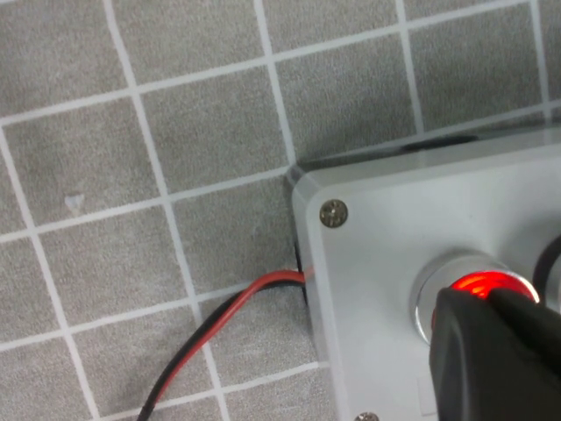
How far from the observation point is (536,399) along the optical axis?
0.075 m

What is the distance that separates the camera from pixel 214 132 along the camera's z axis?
7.32 inches

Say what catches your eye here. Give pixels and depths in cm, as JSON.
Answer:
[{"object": "glowing button", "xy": [479, 282], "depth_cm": 11.8}]

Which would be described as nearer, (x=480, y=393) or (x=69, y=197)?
(x=480, y=393)

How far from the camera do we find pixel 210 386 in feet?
0.668

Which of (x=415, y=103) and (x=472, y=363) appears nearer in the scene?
(x=472, y=363)

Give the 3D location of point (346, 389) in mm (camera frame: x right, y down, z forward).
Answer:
(18, 44, 137)

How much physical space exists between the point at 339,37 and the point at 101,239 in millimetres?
109

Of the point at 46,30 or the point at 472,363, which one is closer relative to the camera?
the point at 472,363

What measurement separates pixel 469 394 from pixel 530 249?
2.59 inches

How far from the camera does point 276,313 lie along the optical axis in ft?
0.657

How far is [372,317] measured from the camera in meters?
0.132

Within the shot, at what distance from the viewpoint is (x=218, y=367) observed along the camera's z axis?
202 millimetres

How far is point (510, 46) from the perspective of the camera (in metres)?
0.188

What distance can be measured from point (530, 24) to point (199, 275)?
0.147 meters

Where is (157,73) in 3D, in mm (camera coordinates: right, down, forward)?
(-40, -49, 181)

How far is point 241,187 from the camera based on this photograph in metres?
0.190

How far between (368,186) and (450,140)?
0.264ft
